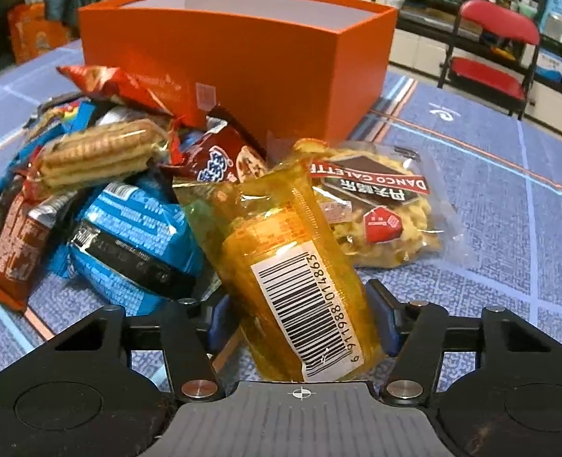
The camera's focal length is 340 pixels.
Point (97,231) appears at a camera distance of 15.9 cm.
The orange box seen at (248,48) and point (314,151) sit about 8.2 cm from each other.
Out of the orange box seen at (248,48) and point (134,210), the one further from the camera is the orange box seen at (248,48).
